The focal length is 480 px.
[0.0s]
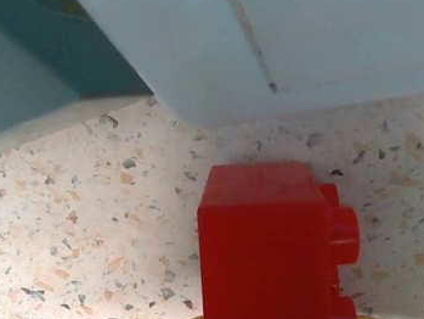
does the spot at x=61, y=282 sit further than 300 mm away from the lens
no

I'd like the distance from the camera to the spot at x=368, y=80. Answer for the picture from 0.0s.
59 mm

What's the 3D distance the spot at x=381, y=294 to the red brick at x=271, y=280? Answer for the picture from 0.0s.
41 mm

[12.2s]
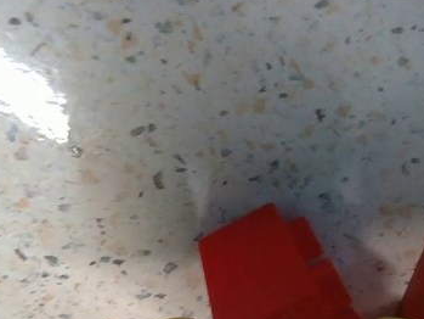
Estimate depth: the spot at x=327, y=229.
109 mm

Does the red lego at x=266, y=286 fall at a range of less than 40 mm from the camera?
no

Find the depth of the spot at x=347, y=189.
105 mm

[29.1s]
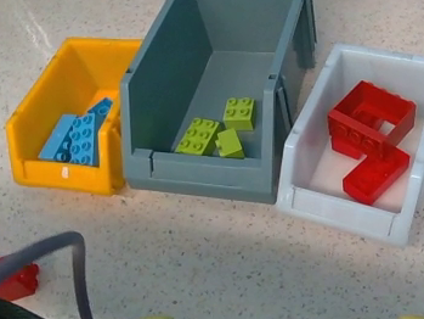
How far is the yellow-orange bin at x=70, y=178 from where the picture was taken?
515 mm

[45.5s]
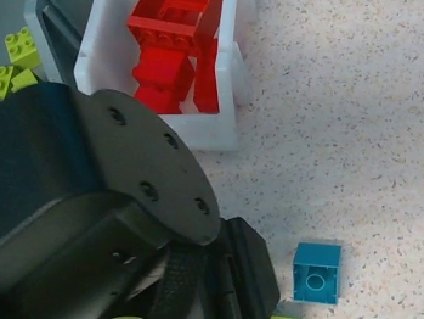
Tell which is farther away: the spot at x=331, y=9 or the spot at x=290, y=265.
the spot at x=331, y=9

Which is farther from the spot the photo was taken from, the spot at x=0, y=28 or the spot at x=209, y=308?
the spot at x=0, y=28

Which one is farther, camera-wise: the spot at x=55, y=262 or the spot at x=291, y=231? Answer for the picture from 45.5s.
the spot at x=291, y=231

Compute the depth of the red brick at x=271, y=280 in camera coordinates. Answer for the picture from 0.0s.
68 mm

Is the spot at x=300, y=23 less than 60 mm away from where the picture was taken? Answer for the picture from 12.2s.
no

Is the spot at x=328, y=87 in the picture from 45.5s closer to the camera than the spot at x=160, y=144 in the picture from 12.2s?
no

